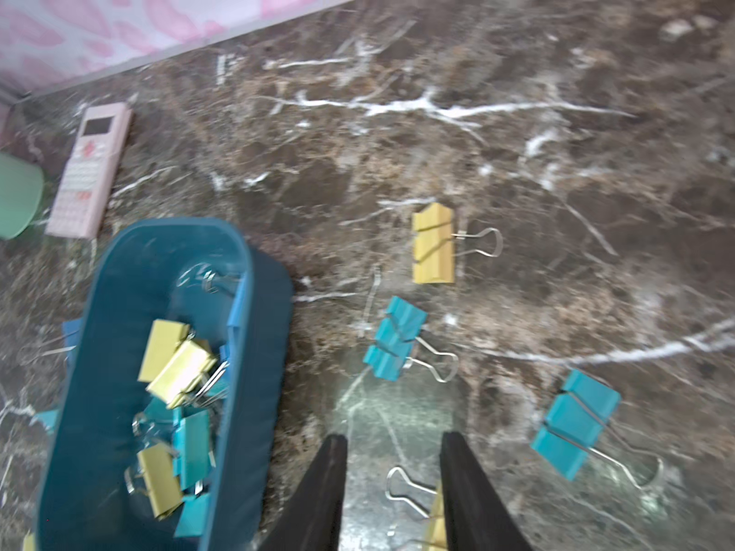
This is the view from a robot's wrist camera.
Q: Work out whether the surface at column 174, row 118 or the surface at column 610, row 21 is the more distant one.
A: The surface at column 174, row 118
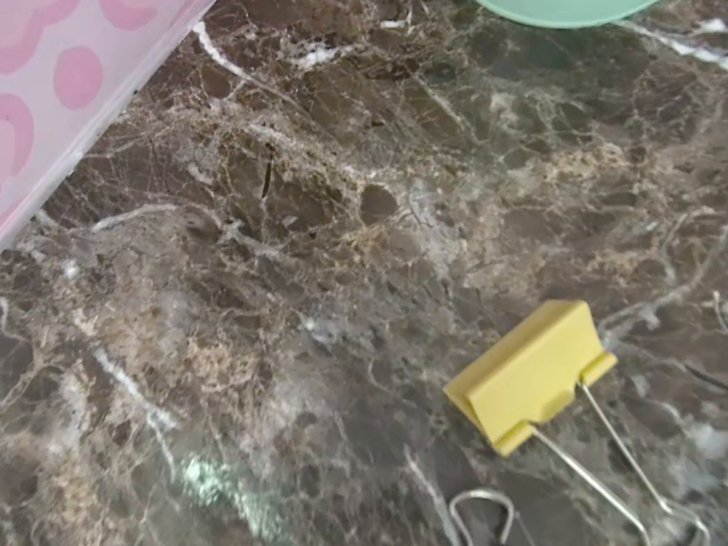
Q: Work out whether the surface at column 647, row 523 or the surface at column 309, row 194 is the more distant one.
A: The surface at column 309, row 194
